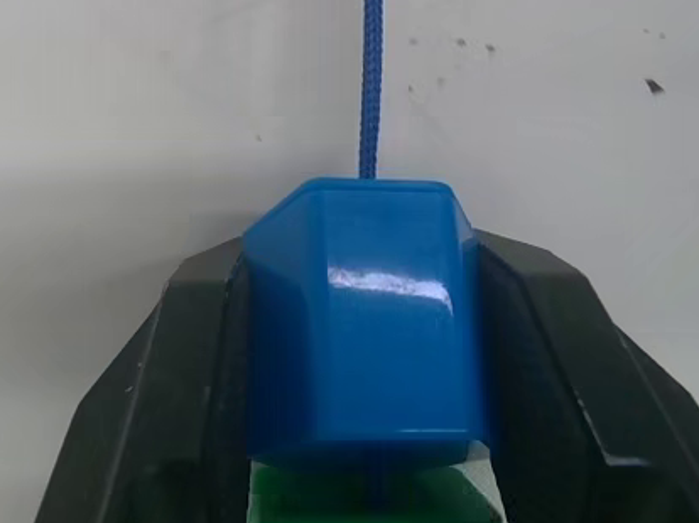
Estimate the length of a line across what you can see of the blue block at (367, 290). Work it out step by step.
Physical size ≈ 3.5 cm
Edges: (367, 177), (367, 464)
Size in pixels = 464 - 177 = 287 px
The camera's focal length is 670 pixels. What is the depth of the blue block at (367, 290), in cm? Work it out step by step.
Distance from the camera = focal length × physical size / size in pixels = 670 × 3.5 / 287 = 8.2 cm
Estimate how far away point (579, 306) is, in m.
0.070
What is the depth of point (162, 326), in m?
0.068
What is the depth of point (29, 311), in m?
0.099
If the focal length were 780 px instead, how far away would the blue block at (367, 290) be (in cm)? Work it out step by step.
Distance from the camera = focal length × physical size / size in pixels = 780 × 3.5 / 287 = 9.5 cm
